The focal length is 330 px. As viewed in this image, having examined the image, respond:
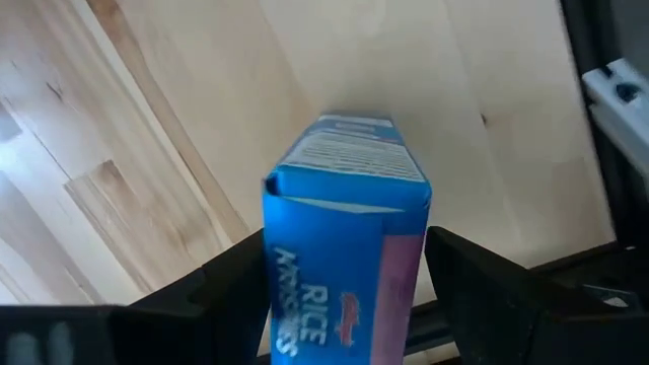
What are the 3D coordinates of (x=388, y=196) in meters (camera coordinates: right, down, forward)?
(0.015, 0.003, 0.081)

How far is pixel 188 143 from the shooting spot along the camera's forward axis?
0.208m

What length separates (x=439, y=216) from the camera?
0.700 feet

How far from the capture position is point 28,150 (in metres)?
0.216

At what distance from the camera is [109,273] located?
0.795 ft

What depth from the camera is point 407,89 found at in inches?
7.51

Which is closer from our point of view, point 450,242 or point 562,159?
point 450,242

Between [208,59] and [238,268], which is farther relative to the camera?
[208,59]

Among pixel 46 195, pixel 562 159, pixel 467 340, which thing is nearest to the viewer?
pixel 467 340

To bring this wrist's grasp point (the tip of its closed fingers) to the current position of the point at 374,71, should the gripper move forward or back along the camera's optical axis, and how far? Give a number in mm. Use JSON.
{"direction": "forward", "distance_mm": 79}

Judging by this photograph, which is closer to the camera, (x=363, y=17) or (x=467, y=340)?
(x=467, y=340)

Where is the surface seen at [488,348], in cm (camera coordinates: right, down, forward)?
(3.6, 3.7, 7.3)

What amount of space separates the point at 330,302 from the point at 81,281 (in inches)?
9.82

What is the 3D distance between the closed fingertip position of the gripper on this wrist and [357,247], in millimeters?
28

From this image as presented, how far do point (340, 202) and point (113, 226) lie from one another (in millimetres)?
215

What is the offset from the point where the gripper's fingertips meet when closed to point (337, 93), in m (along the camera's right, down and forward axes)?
(-0.004, -0.073, 0.084)

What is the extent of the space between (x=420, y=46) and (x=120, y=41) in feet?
0.573

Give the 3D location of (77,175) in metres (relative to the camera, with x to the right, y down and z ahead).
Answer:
(-0.168, -0.006, 0.220)

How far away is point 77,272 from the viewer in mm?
244

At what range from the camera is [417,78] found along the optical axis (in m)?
0.189

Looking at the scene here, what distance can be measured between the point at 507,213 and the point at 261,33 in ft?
0.615

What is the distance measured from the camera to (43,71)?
0.200m

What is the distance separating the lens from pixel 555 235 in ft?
0.698

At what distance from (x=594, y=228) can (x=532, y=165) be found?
6.2 cm

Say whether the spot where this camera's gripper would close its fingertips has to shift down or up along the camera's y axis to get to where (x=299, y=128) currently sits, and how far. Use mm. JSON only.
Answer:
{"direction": "up", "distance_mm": 54}

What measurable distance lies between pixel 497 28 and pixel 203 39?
16.5 cm

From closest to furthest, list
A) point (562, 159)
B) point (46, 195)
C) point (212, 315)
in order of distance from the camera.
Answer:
1. point (212, 315)
2. point (562, 159)
3. point (46, 195)
